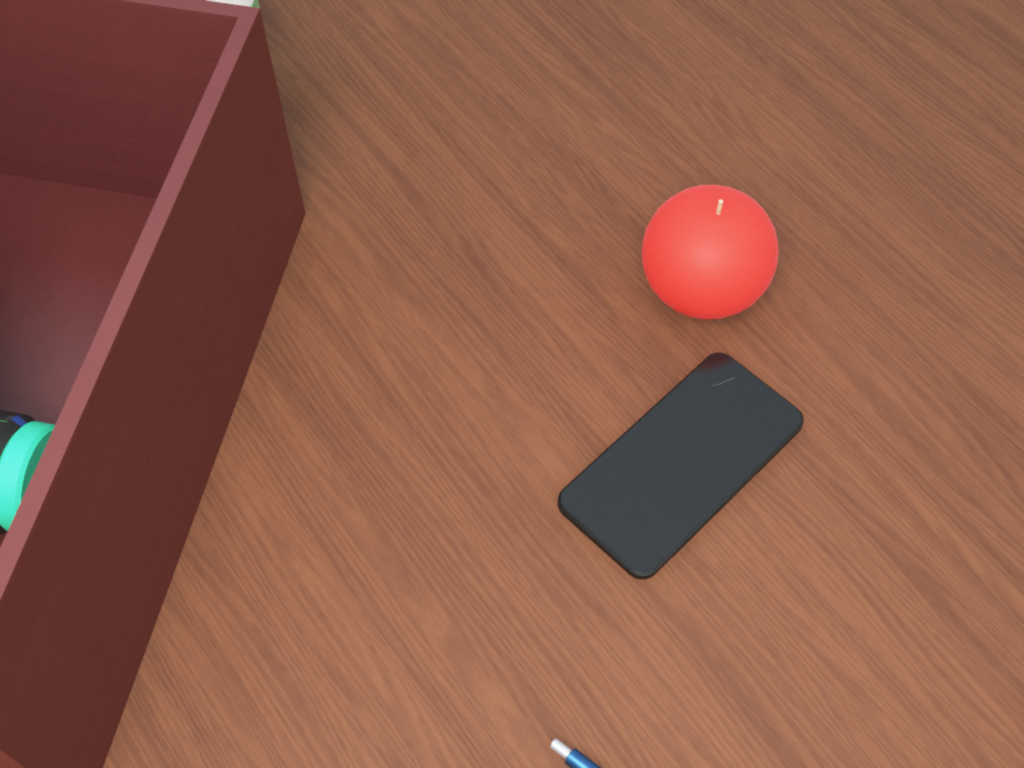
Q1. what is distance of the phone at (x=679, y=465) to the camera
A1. about 0.696 metres

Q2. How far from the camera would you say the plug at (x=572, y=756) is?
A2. about 0.611 metres

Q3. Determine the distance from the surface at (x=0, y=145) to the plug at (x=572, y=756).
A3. about 0.516 metres

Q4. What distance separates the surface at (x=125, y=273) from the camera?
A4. about 0.564 metres

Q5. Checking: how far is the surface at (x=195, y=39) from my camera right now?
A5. about 0.671 metres

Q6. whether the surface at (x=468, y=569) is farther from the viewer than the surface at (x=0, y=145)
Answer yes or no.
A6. no

